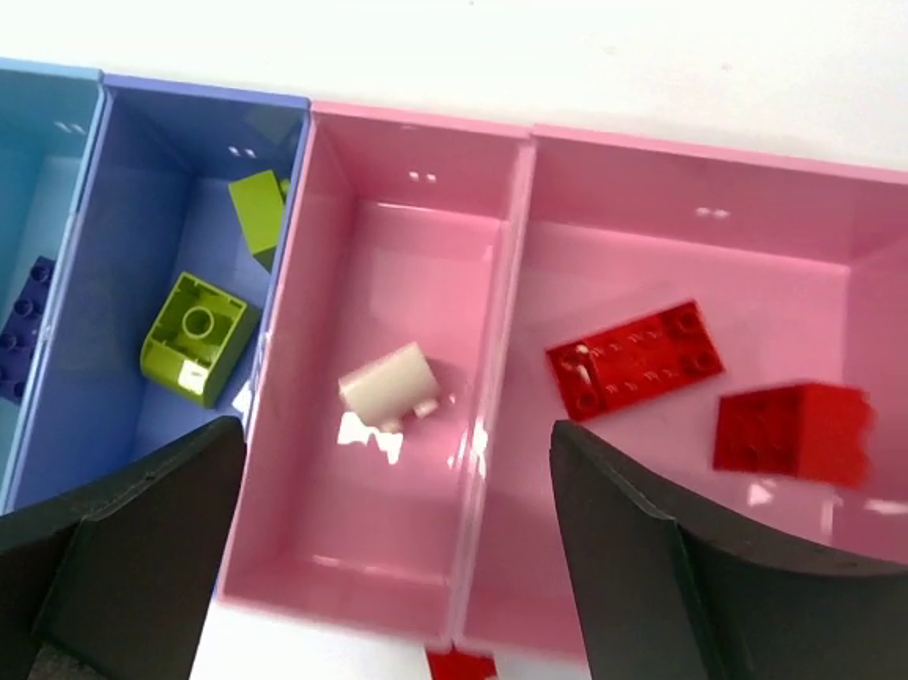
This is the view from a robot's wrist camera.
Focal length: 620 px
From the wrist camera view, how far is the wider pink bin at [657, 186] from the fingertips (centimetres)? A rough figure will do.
14 cm, roughly.

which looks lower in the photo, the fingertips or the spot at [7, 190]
In the photo, the fingertips appear lower than the spot at [7, 190].

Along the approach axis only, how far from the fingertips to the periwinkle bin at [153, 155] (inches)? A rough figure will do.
5 in or so.

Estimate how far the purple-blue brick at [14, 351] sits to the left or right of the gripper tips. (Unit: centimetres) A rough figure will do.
Should be 17 cm to the left.

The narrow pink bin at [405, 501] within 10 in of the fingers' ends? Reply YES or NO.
YES

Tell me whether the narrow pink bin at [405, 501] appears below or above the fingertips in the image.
The narrow pink bin at [405, 501] appears below the fingertips in the image.

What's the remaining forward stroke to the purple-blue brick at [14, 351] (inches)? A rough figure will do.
4 in forward.

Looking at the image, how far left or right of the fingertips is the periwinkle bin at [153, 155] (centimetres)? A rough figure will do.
Best guess: 10 cm to the left.

